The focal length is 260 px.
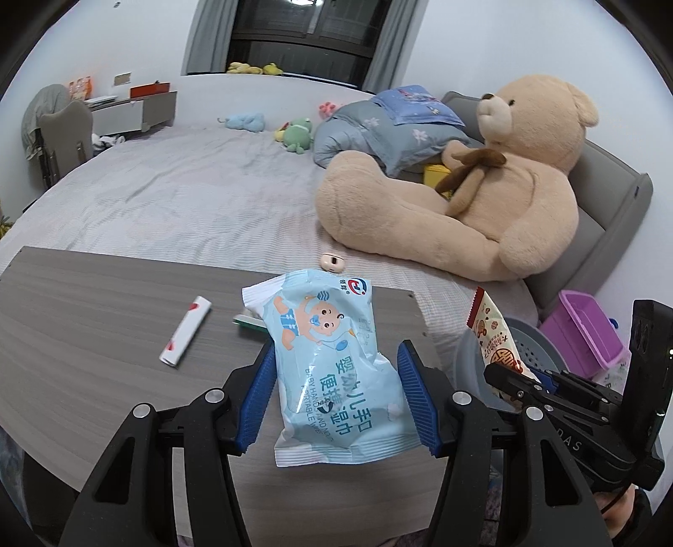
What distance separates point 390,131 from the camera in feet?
2.917

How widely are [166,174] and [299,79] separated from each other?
1113 millimetres

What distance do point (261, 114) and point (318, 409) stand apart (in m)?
1.683

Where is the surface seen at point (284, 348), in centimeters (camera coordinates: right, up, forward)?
(-2.4, -2.7, 11.1)

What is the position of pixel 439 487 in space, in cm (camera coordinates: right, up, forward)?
(9.6, -19.0, 17.7)

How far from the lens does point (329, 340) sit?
114mm

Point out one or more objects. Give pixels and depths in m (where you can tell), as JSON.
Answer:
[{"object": "big teddy bear", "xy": [484, 181], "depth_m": 0.637}, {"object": "grey wooden table", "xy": [84, 312]}, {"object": "purple bin", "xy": [585, 333]}, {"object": "snack bag", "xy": [494, 337], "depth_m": 0.178}, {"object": "bed", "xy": [202, 198], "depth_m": 0.619}]

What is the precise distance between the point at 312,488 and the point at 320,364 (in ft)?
0.466

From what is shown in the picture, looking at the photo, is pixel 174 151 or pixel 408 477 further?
pixel 174 151

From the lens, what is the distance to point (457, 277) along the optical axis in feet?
2.110

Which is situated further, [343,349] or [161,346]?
[161,346]

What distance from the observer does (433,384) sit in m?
0.084

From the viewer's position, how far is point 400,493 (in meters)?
0.170

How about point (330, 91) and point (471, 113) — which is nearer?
point (471, 113)

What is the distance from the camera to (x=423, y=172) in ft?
3.237

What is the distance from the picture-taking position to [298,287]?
0.128 metres

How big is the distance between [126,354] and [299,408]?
223 mm

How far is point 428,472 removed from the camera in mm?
189
